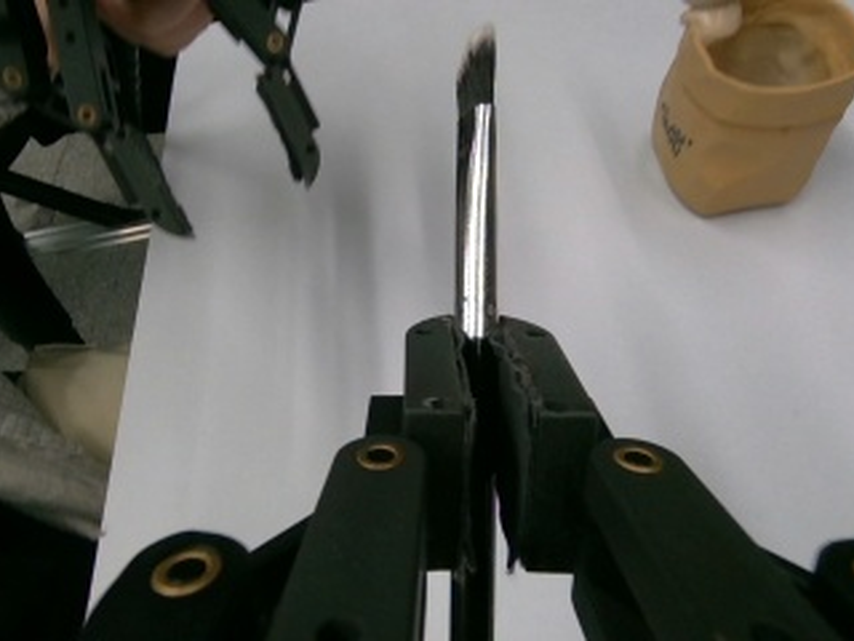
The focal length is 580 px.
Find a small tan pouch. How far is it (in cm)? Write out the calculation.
Position in the image: (732, 124)
Edges: (676, 61), (828, 138)
Apparent size = √((828 - 676)² + (138 - 61)²) = 170 px
True size ≈ 7.3 cm
Distance from the camera = focal length × true size / apparent size = 580 × 7.3 / 170 = 24.9 cm
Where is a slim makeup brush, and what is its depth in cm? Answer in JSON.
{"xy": [476, 313], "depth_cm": 10.0}
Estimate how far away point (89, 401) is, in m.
0.407
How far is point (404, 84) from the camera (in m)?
0.395
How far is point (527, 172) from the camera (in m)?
0.332
